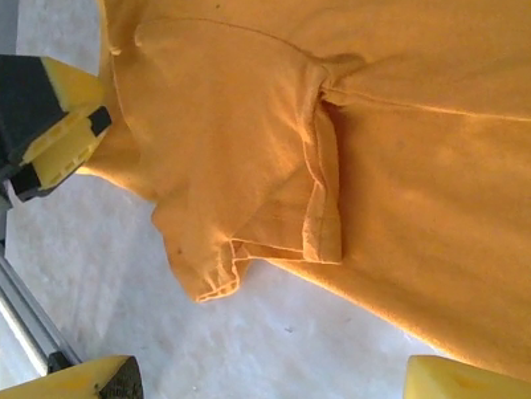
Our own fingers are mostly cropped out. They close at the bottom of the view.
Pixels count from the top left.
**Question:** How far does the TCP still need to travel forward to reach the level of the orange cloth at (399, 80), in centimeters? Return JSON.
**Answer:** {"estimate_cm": 13.8}

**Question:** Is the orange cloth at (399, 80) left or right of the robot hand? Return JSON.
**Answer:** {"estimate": "right"}

